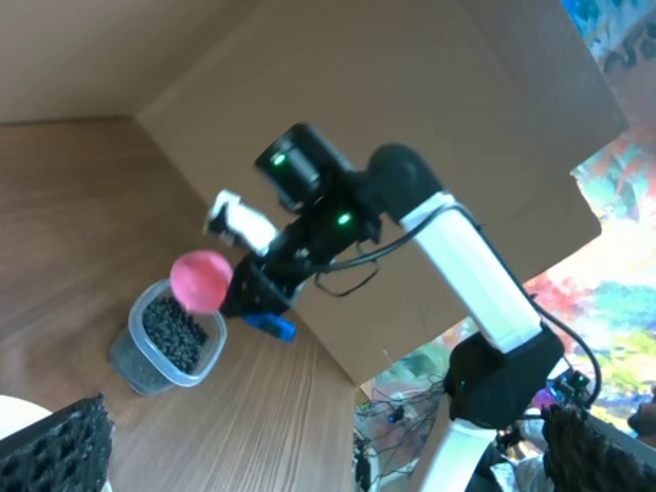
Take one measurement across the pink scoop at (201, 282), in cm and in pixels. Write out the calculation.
True size ≈ 7.2 cm
Edges: (201, 251), (201, 312)
Size in pixels = 312 − 251 = 61 px
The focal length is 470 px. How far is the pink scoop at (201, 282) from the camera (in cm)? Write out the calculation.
Distance = focal length × true size ÷ size in pixels = 470 × 7.2 ÷ 61 = 55.5 cm
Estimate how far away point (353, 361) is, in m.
1.14
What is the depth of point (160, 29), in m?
0.71
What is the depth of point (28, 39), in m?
0.51
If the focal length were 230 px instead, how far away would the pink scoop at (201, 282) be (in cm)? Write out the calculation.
Distance = focal length × true size ÷ size in pixels = 230 × 7.2 ÷ 61 = 27.1 cm
